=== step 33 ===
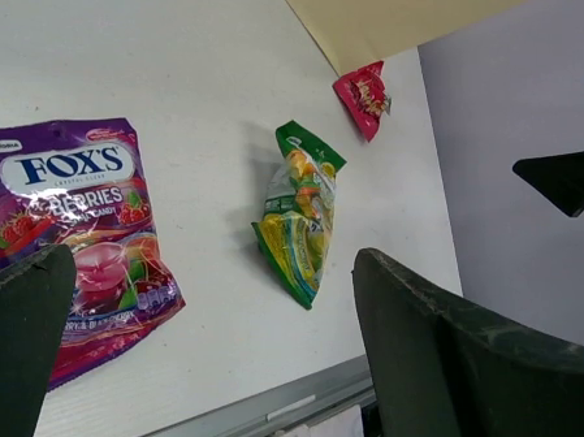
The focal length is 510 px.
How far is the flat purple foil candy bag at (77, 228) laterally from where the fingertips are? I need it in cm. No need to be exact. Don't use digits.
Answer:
Left by ten centimetres
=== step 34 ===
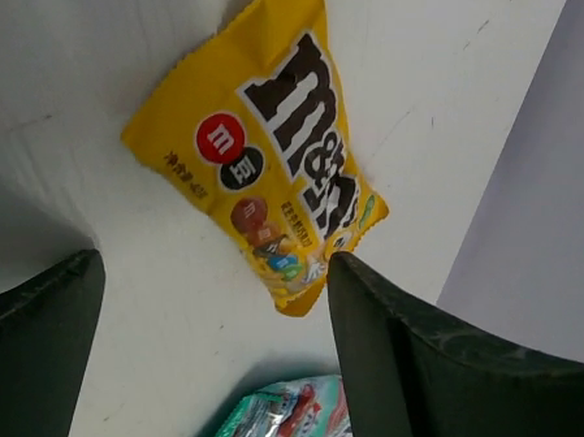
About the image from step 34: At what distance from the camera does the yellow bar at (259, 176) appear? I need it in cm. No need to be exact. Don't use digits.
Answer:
Fourteen centimetres
